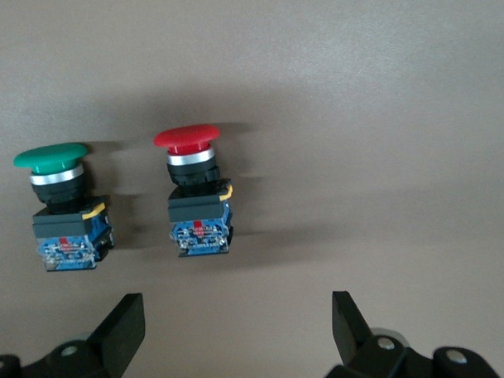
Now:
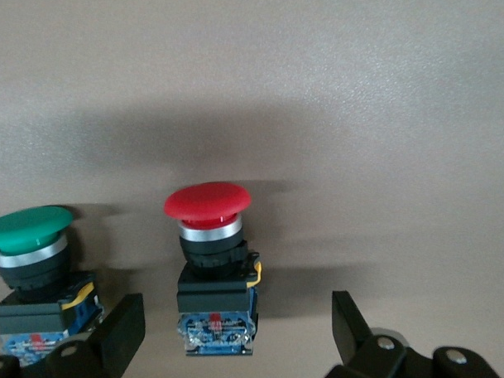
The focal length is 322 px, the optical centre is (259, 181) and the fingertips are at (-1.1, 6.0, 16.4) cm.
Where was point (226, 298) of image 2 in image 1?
[205, 209]
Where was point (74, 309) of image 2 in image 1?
[91, 221]
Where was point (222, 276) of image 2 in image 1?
[201, 193]
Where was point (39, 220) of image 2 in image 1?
[62, 149]
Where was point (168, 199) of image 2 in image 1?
[157, 134]
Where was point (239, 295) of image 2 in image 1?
[214, 206]
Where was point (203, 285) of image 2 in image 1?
[186, 200]
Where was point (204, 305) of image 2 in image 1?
[189, 215]
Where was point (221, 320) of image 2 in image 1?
[202, 226]
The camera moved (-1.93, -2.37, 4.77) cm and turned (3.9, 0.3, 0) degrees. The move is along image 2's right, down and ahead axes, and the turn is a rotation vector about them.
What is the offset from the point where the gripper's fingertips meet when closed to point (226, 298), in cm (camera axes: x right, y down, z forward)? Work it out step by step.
Same point in image 1: (205, 209)
Lens distortion: small
With the camera's turn undone = (205, 209) rotated by (-3.9, -0.3, 0) degrees = (203, 231)
Parallax in y = 231 − 298 = -67 px
Pixels from centre = 231 − 181 = 50 px
Depth = (focal length × move down − pixels from centre × move ahead) ÷ parallax = (322 × (-2.37) − 50 × 4.77) ÷ (-67) = (-763.14 − 238.5) ÷ (-67) = -1001.64 ÷ (-67) = 14.9 cm
Right of the camera = (x − centre x) × depth ÷ focal length = (226 − 259) × 14.9 ÷ 322 = -1.5 cm
Down from the camera = (y − centre y) × depth ÷ focal length = (298 − 181) × 14.9 ÷ 322 = 5.4 cm
From the fingertips = (right, down, depth) − fingertips = (-1.5, 5.4, 14.9) − (-1.1, 6.0, 16.4) = (-0.4, -0.6, -1.5) cm
Would closing now pinch that exact spot? yes
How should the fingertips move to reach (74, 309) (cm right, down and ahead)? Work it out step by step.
Same point in image 1: (91, 221)
Lens distortion: small
With the camera's turn undone = (91, 221) rotated by (-3.9, -0.3, 0) degrees = (87, 244)
Parallax in y = 244 − 309 = -65 px
Pixels from centre = 244 − 181 = 63 px
Depth = (focal length × move down − pixels from centre × move ahead) ÷ parallax = (322 × (-2.37) − 63 × 4.77) ÷ (-65) = (-763.14 − 300.51) ÷ (-65) = -1063.65 ÷ (-65) = 16.4 cm
Right of the camera ≈ -9.6 cm
Down from the camera ≈ 6.6 cm
From the fingertips = (right, down, depth) − fingertips = (-9.6, 6.6, 16.4) − (-1.1, 6.0, 16.4) = (-8.5, 0.6, 0.0) cm
Would closing now pinch that exact spot? no
